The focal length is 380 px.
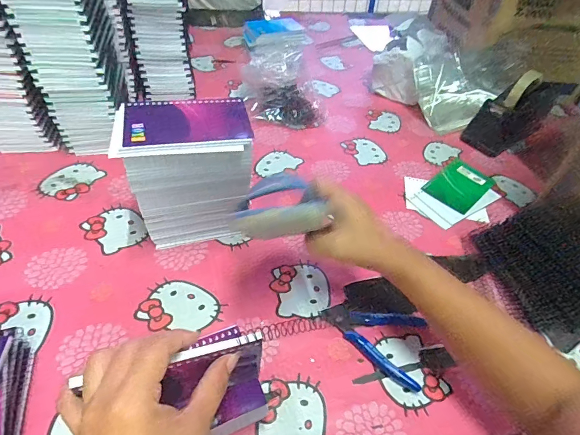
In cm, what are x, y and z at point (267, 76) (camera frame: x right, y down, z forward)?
(-3.9, -25.2, 67.5)

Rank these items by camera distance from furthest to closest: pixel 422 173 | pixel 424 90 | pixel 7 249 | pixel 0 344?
pixel 424 90, pixel 422 173, pixel 7 249, pixel 0 344

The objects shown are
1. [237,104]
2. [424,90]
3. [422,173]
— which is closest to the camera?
[237,104]

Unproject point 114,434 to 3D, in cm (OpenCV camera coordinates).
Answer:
(-9.6, 11.9, 20.9)

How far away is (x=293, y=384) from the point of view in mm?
392

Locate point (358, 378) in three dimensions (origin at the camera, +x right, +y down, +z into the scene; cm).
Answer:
(7.3, 17.2, 40.2)

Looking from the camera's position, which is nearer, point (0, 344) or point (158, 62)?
point (0, 344)

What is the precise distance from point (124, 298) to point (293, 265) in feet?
0.69

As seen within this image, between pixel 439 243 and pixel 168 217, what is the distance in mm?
383

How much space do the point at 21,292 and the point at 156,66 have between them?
0.47m

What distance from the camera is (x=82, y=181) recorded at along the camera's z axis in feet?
1.90

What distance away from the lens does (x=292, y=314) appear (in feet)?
1.47

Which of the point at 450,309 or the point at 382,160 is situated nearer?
the point at 450,309

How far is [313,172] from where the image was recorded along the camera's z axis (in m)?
0.64

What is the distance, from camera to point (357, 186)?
0.62 meters

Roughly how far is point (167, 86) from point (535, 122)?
0.76m

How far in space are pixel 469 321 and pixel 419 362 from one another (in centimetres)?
9.3

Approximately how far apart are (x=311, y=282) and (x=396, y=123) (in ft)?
1.46

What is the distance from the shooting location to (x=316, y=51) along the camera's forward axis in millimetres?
982

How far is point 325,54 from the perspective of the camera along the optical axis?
3.227ft

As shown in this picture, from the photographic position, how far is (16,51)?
507 mm

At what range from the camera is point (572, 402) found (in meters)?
0.31
